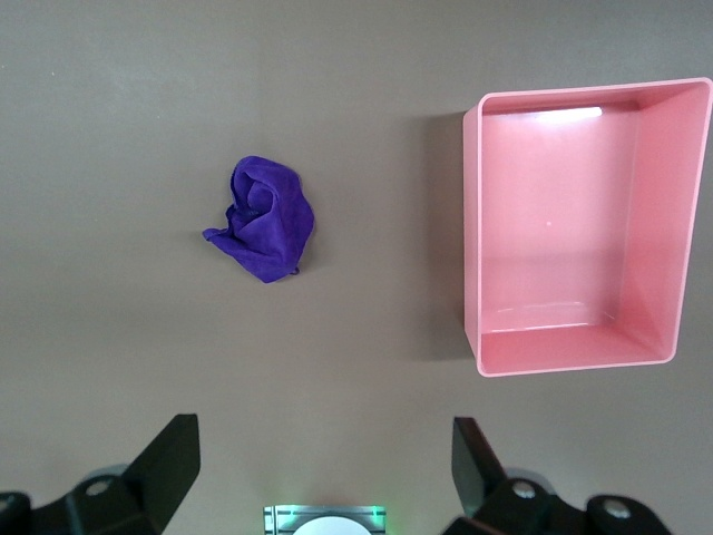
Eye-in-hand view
camera to the spot at pixel [455, 152] distance pls
Use a full sentence. Answer: The spot at pixel [455, 152] is at a depth of 54 centimetres.
Which object lies further away from the lens, the spot at pixel [438, 201] or the spot at pixel [47, 438]? Use a full sentence. Answer: From the camera's viewpoint, the farther of the spot at pixel [438, 201] and the spot at pixel [47, 438] is the spot at pixel [47, 438].
depth from camera for the spot at pixel [666, 516]
Use a full sentence. Answer: The image puts the spot at pixel [666, 516] at a depth of 70 centimetres.
Quick one: depth of the spot at pixel [58, 256]? Use a full sentence. Answer: The distance between the lens and the spot at pixel [58, 256] is 57 centimetres.
Quick one: depth of the spot at pixel [218, 225]? Use a full sentence. Answer: From where the picture was taken, the spot at pixel [218, 225] is about 56 centimetres away.
